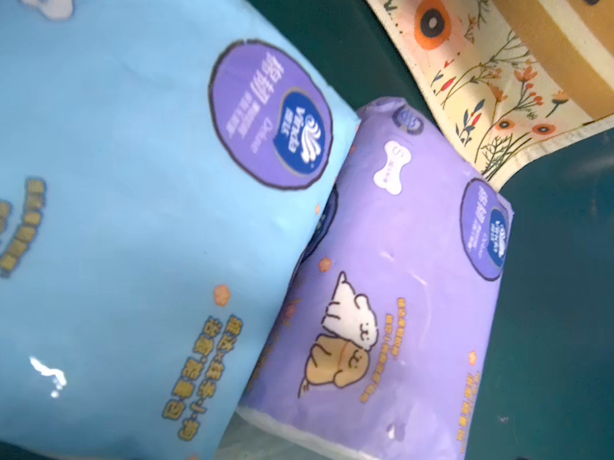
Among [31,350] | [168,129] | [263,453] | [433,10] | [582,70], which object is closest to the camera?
[31,350]

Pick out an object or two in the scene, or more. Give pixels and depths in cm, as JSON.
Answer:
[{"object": "light blue pack", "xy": [73, 196], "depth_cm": 8.4}]

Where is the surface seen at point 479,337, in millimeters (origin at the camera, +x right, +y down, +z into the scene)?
(73, 42, 143)

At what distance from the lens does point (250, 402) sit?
0.104m

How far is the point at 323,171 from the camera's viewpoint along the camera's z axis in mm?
123

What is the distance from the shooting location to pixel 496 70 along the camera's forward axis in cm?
21.6

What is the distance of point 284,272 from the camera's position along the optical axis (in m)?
0.109

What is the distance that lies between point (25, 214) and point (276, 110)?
6.9 centimetres

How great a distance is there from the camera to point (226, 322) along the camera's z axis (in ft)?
0.316

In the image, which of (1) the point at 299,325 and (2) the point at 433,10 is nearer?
(1) the point at 299,325

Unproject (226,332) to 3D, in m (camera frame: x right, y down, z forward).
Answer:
(-0.021, 0.026, 0.096)

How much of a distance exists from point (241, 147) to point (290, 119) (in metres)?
0.020

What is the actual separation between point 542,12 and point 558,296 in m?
0.219

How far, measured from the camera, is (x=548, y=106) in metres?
0.215

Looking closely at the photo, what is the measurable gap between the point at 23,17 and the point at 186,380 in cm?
8.7

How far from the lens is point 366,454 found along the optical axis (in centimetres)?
11.0

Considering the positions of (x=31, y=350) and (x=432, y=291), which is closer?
(x=31, y=350)

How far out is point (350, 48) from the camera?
0.214 meters
